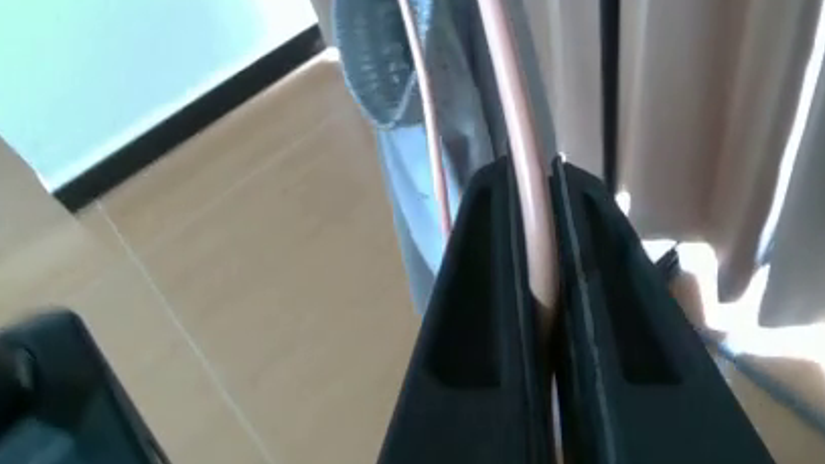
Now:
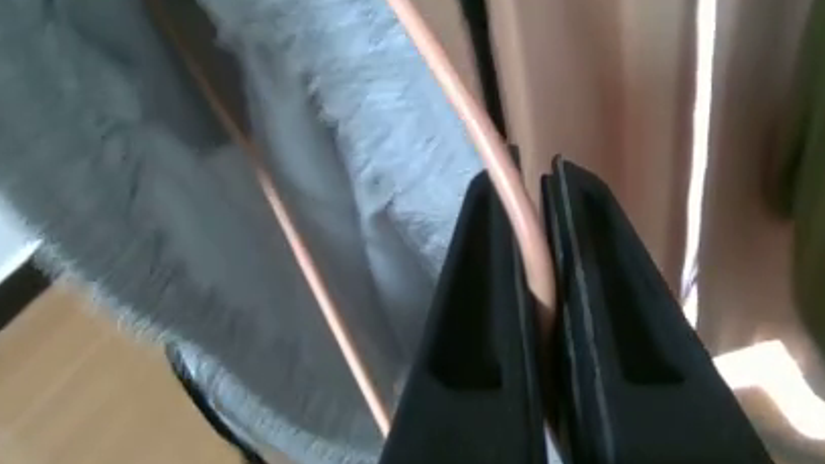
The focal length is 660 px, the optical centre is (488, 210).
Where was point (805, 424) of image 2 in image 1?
out of view
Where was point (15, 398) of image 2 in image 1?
[149, 226]
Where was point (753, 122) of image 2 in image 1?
out of view
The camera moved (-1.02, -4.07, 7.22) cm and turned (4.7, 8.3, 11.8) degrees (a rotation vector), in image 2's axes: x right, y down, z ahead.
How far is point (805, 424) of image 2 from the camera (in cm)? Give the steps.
Match in image 1: out of view, so can't triangulate
Depth by eye ≈ 94.3 cm
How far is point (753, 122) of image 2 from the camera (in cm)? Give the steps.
Match in image 1: out of view, so can't triangulate
Depth by eye ≈ 64.4 cm
